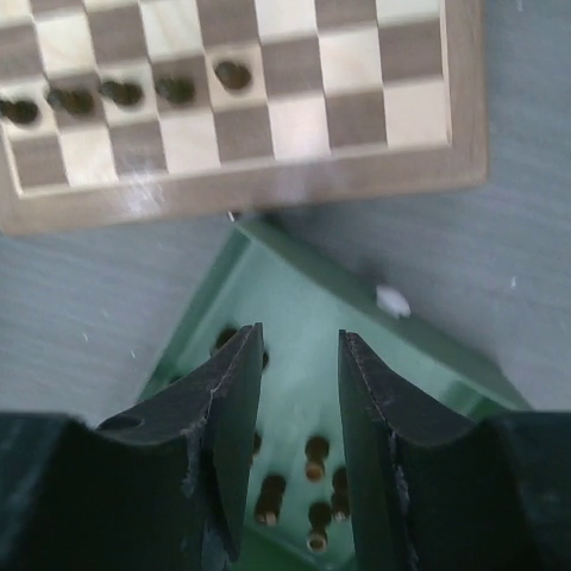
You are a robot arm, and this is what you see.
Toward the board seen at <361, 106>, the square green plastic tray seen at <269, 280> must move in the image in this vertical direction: up.
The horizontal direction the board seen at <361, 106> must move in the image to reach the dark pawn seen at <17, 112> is left.
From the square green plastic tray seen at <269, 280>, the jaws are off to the right as seen in the photo.
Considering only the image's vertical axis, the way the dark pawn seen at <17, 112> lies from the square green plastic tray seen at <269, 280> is up.
